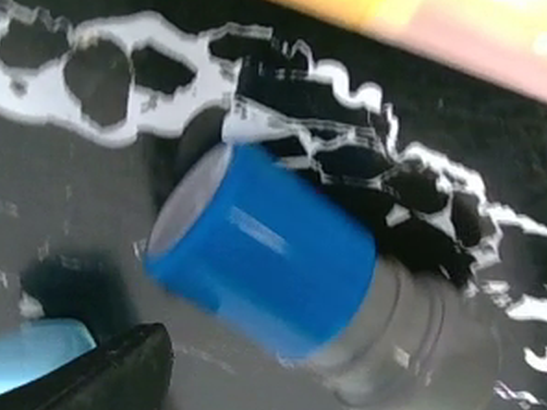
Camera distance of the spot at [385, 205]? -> About 5.4 in
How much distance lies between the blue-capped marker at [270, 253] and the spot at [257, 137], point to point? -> About 0.8 in
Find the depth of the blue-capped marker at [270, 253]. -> About 4.8 in
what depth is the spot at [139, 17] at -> About 4.6 in
